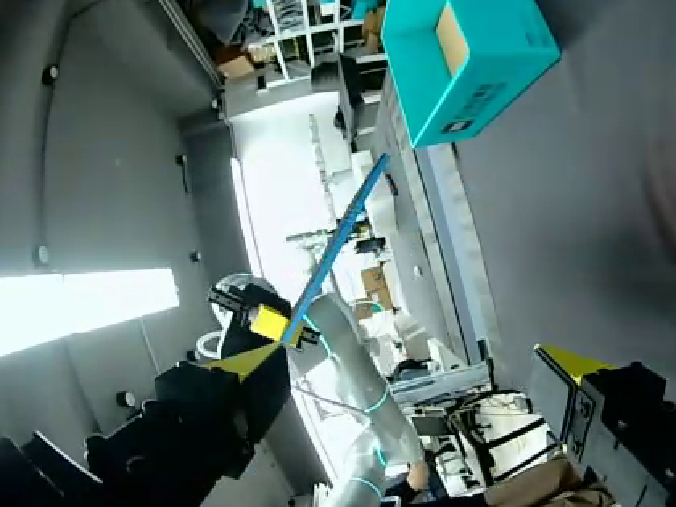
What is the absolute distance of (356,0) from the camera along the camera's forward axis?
3067 millimetres

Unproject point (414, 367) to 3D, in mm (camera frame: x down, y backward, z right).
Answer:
(1366, -3784, 856)

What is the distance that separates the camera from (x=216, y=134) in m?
4.864

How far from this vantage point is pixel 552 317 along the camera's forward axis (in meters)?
0.513

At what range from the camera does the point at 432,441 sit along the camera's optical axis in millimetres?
4490

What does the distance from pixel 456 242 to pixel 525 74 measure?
35.65 inches

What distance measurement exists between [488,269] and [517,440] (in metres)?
3.039

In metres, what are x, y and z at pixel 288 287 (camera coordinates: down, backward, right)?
(0.482, -4.805, -0.709)

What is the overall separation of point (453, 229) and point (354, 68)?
2818 millimetres

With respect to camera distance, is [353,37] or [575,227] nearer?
[575,227]

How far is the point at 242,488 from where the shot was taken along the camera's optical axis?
3.518 metres

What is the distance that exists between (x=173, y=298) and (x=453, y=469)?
4.338 m

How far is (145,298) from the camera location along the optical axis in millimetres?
2033

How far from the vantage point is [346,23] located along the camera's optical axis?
11.302ft

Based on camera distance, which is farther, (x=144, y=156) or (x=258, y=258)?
(x=258, y=258)

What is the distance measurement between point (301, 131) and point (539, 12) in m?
4.682

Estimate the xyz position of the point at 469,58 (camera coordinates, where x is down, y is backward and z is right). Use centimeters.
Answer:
(-22.1, -31.5, 13.9)

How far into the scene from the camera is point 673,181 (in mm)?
199

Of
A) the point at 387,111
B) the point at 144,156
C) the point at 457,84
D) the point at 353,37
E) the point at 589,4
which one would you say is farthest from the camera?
the point at 353,37

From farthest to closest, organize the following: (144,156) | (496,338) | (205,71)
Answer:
(205,71), (144,156), (496,338)

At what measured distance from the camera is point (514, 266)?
633 mm

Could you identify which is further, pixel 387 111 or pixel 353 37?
pixel 353 37

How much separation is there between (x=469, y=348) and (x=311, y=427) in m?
4.327
